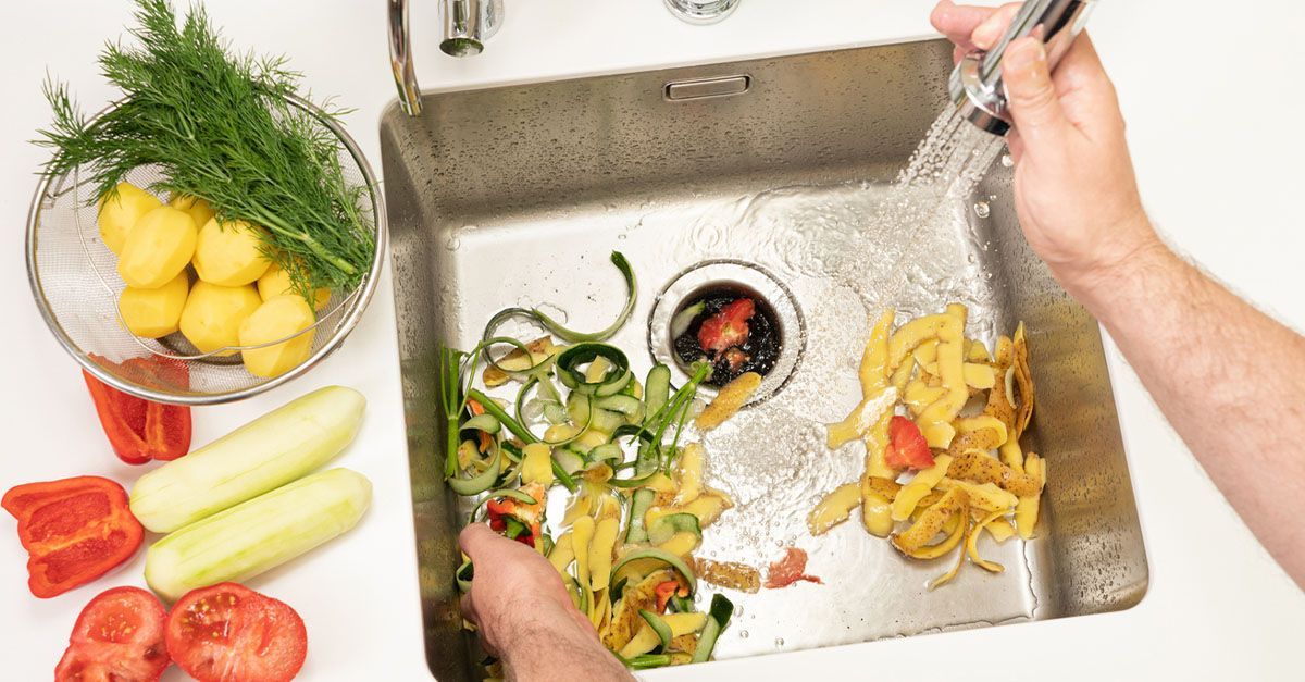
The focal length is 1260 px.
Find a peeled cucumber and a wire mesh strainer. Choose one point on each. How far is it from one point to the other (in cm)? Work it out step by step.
Peeled cucumber: at (248, 459), depth ≈ 78.4 cm
Wire mesh strainer: at (99, 286), depth ≈ 80.0 cm
Offset across the image ≈ 14.7 cm
Depth offset = 80.0 - 78.4 = 1.6 cm
Total distance = √(offset across the image² + depth offset²) = √(14.7² + 1.6²) = 14.8 cm
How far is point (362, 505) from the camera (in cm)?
79.3
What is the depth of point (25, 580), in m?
0.79
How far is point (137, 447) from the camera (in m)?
0.79
